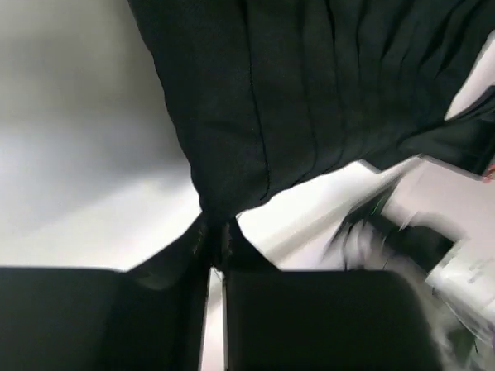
Only counting the approach direction, the clothing at (296, 82) is forward of the fingertip plane by 8.5 centimetres.
For alignment with the clothing at (296, 82), the direction of travel is right.
